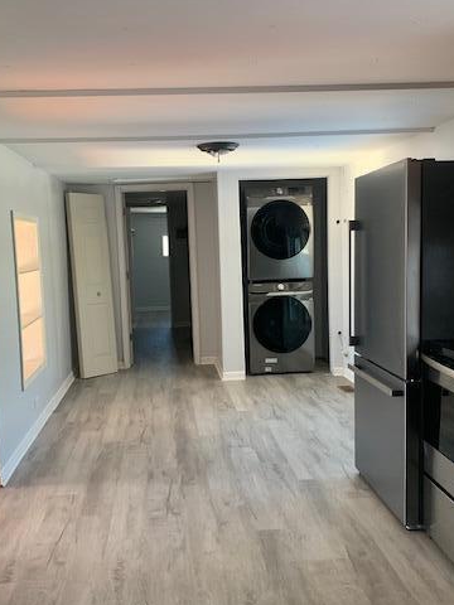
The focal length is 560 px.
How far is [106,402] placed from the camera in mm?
5161

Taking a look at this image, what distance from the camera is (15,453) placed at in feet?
12.3

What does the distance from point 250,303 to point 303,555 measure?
3.53m

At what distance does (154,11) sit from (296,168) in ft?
13.6

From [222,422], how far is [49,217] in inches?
99.9

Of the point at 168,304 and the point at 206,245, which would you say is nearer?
the point at 206,245

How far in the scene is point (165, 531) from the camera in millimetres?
2843

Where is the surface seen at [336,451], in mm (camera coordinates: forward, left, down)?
(3863, -742, 1019)

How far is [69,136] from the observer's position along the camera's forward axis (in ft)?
11.4

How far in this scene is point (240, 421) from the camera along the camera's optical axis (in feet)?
15.0

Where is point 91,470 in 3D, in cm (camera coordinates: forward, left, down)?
(362, 88, 109)

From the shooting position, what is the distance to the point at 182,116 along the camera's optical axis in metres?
3.04

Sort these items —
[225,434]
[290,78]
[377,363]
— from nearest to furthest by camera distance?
[290,78] → [377,363] → [225,434]

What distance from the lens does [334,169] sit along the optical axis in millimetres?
5830

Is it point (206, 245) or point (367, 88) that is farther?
point (206, 245)

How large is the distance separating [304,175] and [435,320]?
351cm

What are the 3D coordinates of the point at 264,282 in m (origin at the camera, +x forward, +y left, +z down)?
(5.95, -0.39, -0.21)

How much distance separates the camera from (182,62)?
217cm

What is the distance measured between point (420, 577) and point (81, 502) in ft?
5.96

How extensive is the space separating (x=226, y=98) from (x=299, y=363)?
12.4ft

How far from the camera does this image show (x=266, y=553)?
263cm

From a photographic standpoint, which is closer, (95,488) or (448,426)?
(448,426)

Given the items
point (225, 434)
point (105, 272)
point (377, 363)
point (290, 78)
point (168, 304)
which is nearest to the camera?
point (290, 78)
